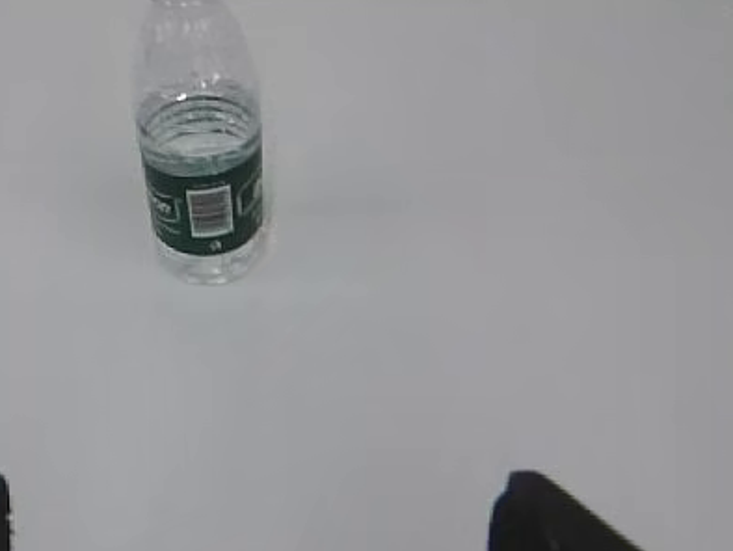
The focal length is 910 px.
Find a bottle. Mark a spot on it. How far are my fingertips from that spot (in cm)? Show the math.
Where the fingertips would meet: pixel (242, 504), depth ≈ 12.1 cm
Bottle: pixel (196, 86), depth ≈ 39.9 cm
Ahead = object depth − fingertip depth = 39.9 − 12.1 = 27.8 cm
Right of the fingertips ≈ -2.3 cm
Down from the fingertips ≈ -12.4 cm
Straight-line distance = √(ahead² + right² + down²) = √(27.8² + (-2.3)² + (-12.4)²) = 30.5 cm
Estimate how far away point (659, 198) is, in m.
0.516
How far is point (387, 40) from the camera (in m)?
0.618
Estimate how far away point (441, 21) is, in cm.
63.2
